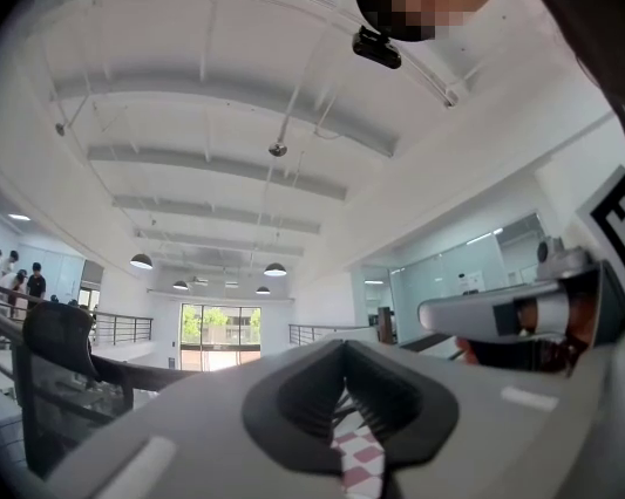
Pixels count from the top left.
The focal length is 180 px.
Question: closest to cam between point (380, 183) and point (394, 121)?
Answer: point (394, 121)

Question: Could you estimate how far point (407, 269) is from the camera? (in centimetres)
Answer: 409

Question: Point (192, 255) vs point (324, 229): is the first one farther from the camera?
Answer: yes

Question: What's the depth of point (185, 232) in this frame? (in centimetres)
Answer: 457

Question: Kindly provide the distance between point (380, 183) and point (192, 255). (in centimetres)
Answer: 595

Question: How long would a straight line from point (407, 269) to point (272, 212) be? (in centimetres)
Answer: 369

